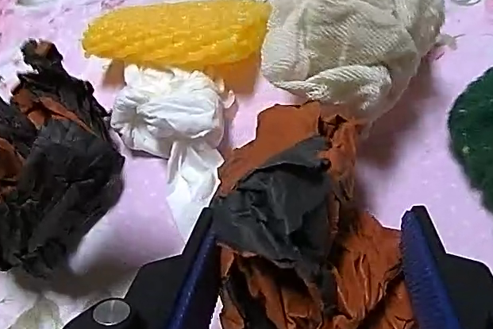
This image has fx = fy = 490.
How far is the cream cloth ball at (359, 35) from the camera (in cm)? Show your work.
Physical span ≈ 5.3 cm
Opposite edges: (269, 4), (424, 58)
Span in pixels = √((424 − 269)² + (58 − 4)²) = 164 px
Distance = focal length × physical span ÷ span in pixels = 490 × 5.3 ÷ 164 = 15.8 cm
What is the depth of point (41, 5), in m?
0.263
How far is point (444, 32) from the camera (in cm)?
20.8
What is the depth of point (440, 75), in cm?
19.1
